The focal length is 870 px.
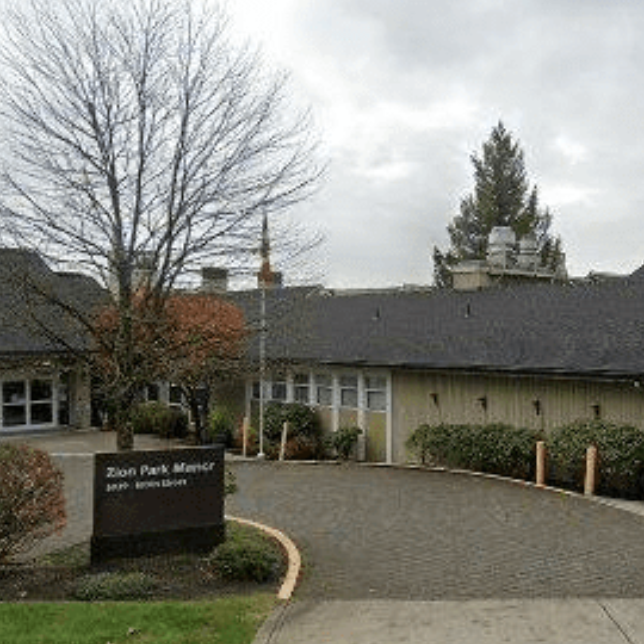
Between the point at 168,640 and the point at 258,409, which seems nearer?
the point at 168,640

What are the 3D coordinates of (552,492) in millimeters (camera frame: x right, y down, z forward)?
(4464, 3328, 16287)

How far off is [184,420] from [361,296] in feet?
22.8

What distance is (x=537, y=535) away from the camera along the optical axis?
11.9 metres

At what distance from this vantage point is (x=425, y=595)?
8705mm

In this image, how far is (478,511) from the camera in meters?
14.1

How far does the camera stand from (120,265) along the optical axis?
40.0 ft

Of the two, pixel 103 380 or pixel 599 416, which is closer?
pixel 103 380

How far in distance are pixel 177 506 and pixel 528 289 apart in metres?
15.9

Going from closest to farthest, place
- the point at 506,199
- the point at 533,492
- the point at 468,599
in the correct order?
the point at 468,599
the point at 533,492
the point at 506,199

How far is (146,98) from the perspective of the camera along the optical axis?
12.1 metres

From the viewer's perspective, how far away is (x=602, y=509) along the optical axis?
563 inches

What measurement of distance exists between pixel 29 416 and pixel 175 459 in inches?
859

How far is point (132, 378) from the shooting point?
12.1 meters

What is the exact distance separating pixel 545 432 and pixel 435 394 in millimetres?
3875

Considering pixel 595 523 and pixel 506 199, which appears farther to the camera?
pixel 506 199

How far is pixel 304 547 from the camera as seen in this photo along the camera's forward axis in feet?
37.9

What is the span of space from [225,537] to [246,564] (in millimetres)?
1547

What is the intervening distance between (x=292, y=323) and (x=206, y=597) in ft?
52.5

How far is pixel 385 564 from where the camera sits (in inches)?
407

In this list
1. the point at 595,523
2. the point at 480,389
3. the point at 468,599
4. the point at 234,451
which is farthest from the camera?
the point at 234,451

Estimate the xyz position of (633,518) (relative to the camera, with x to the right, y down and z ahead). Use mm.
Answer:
(4994, 3186, 13277)

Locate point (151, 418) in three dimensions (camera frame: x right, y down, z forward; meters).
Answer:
(-5.22, 3.12, 29.15)
